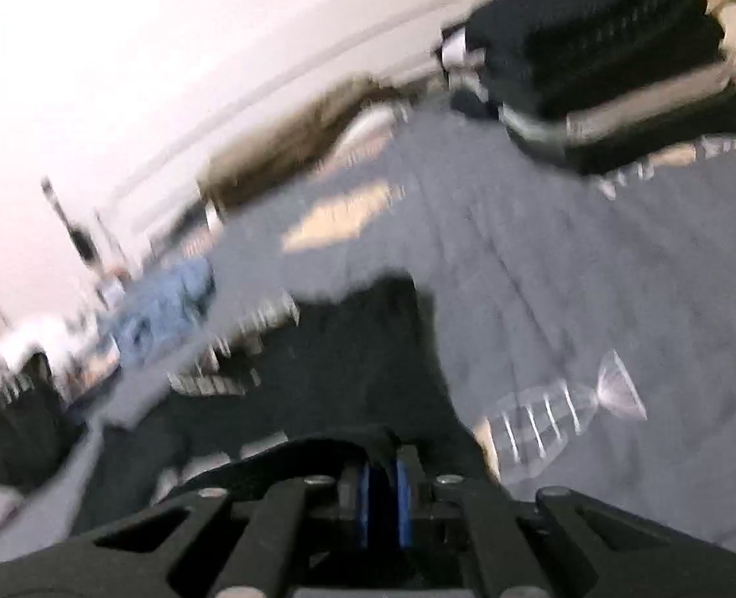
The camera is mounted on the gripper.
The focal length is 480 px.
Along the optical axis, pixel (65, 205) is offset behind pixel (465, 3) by 0.42 m.
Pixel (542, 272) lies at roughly 0.39 m from the camera.
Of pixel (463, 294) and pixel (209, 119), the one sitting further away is pixel (209, 119).
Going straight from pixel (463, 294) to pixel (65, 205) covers 2.13 m.
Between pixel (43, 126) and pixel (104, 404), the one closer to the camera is pixel (104, 404).
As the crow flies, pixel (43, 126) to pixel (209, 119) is 0.86 m.
